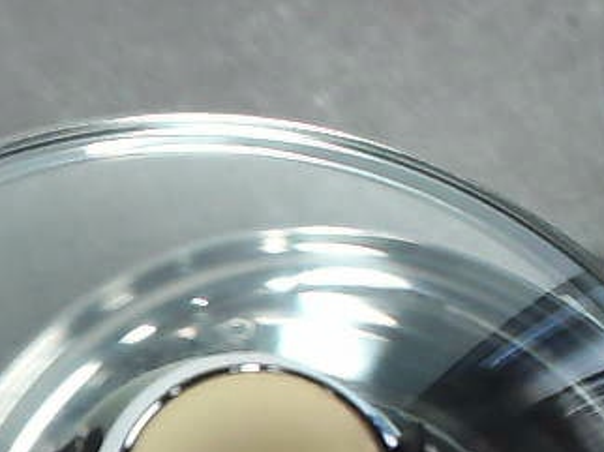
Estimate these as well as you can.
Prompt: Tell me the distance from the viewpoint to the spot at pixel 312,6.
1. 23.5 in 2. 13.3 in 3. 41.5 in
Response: 1

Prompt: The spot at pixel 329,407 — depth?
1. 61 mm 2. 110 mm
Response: 2

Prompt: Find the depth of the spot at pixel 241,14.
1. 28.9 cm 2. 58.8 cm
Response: 2

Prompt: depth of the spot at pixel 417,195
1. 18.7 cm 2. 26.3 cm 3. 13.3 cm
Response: 1

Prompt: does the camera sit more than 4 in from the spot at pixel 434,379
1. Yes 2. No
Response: 1

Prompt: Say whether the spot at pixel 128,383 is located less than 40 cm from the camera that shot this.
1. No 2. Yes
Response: 2

